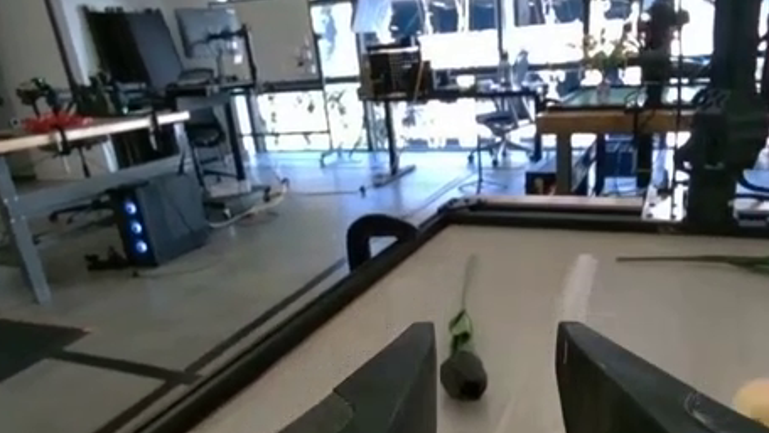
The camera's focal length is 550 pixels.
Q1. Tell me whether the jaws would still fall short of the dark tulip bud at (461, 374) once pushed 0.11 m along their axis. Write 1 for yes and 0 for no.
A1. 1

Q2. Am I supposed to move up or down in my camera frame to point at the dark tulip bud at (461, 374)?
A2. down

